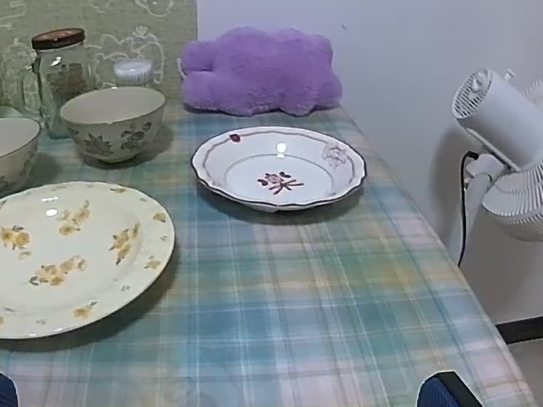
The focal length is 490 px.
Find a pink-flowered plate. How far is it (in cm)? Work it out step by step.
Position in the image: (261, 168)
Edges: (193, 168), (365, 168)
Size in pixels = 365 - 193 = 172 px
Actual size: about 17.4 cm
Depth = focal length * actual size / size in pixels = 490 * 17.4 / 172 = 49.6 cm
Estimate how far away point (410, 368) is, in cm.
30.8
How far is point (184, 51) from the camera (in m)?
0.679
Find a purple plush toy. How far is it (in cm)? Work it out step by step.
Position in the image: (248, 71)
Edges: (183, 71), (333, 71)
Size in pixels = 333 - 183 = 150 px
Actual size: about 21.8 cm
Depth = focal length * actual size / size in pixels = 490 * 21.8 / 150 = 71.2 cm
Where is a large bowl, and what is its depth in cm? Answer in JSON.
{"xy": [112, 124], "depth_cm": 49.4}
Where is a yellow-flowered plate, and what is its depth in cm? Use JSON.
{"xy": [46, 260], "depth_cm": 40.7}
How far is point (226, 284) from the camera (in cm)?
38.7
